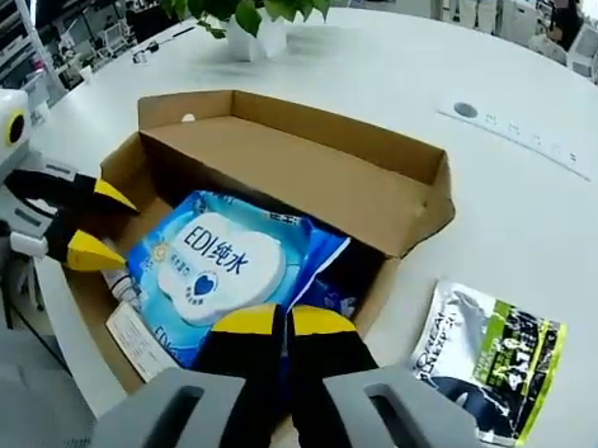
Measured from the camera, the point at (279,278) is 14.0 cm away.
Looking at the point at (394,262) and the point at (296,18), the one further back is the point at (296,18).
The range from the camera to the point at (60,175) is 16.5 cm.
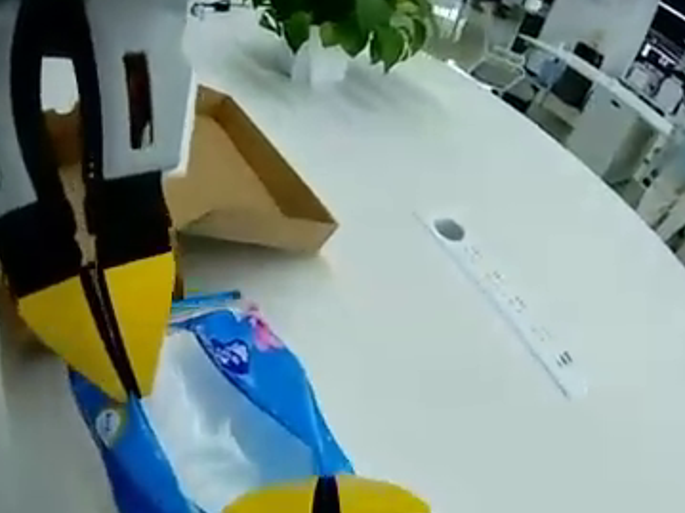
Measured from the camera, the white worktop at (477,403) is 32.9 cm away.
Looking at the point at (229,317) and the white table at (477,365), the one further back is the white table at (477,365).
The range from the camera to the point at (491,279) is 44.8 cm.
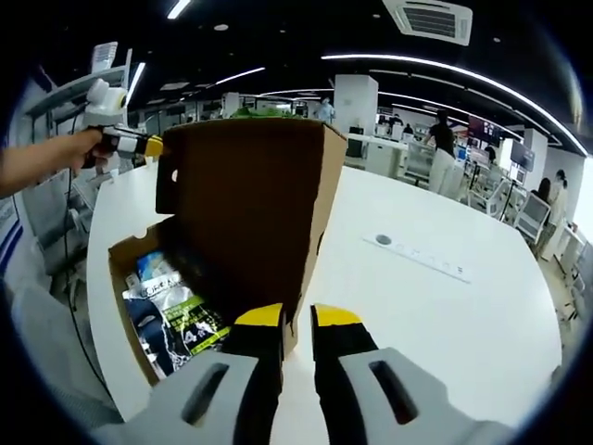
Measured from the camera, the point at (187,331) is 15.7 cm away.
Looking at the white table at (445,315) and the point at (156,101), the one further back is the point at (156,101).
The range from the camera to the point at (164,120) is 462.4 cm.
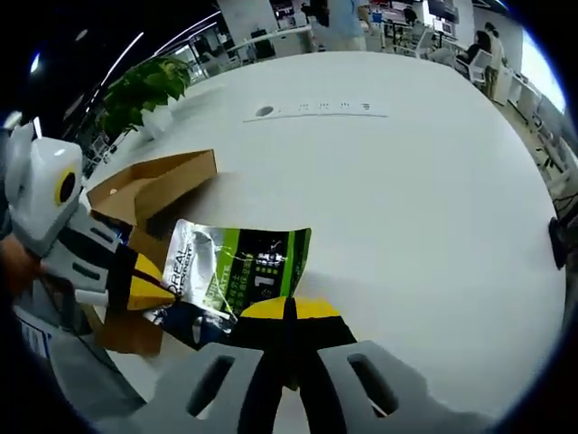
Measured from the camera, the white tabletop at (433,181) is 19.4 cm away.
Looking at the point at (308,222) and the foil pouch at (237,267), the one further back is the point at (308,222).
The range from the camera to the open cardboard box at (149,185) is 15.5 cm.
